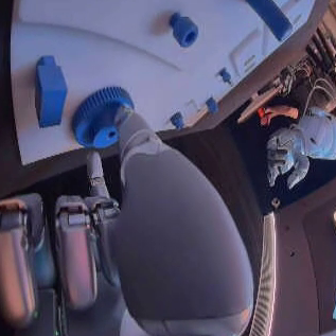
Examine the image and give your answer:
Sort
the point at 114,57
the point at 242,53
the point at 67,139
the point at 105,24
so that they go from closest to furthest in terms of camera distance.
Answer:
the point at 105,24 → the point at 114,57 → the point at 67,139 → the point at 242,53

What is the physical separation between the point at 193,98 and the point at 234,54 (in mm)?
89

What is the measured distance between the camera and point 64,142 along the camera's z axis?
0.386 ft

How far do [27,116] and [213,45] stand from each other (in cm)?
17.5

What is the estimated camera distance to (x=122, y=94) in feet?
0.364

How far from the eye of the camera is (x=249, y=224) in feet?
5.199

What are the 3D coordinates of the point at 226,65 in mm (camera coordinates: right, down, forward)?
(94, -124, 195)

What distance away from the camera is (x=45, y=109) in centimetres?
4.8

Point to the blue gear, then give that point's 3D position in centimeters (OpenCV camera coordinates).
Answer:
(103, 115), at (-5.1, -3.5, 10.5)

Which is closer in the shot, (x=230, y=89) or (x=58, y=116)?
(x=58, y=116)

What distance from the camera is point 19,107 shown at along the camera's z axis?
0.054m

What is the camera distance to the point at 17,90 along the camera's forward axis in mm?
46

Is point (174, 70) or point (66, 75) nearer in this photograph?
point (66, 75)

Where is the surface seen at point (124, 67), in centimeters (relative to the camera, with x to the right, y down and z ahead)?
(-3.0, -6.2, 9.6)

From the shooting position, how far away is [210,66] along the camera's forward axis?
17.3 cm

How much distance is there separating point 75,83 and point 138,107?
0.284 ft

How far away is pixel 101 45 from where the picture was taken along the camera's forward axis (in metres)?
0.068

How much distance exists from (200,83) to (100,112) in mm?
158
